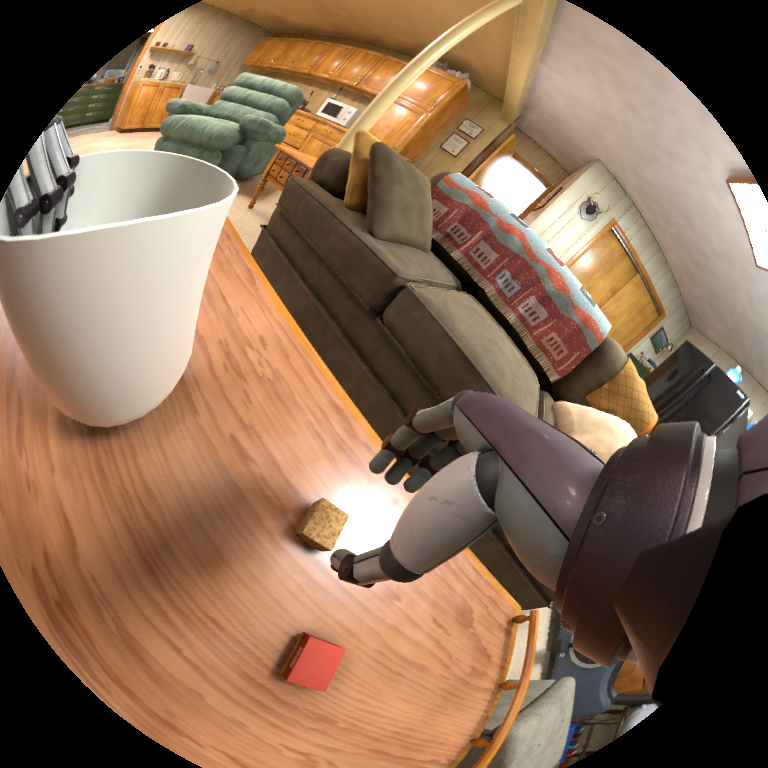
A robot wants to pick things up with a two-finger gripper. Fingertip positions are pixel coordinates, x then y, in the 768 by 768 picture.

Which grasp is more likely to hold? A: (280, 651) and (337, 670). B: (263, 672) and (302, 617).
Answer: A

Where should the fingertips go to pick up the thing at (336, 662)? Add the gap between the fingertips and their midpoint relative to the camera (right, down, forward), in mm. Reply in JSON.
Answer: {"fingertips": [[281, 649], [338, 669]], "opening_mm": 62, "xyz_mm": [-68, 255, 128]}

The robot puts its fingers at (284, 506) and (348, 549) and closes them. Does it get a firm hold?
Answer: Yes

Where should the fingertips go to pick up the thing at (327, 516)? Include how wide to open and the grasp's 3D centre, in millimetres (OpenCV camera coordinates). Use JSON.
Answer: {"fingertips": [[295, 510], [341, 540]], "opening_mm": 57, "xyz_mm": [-66, 144, 226]}

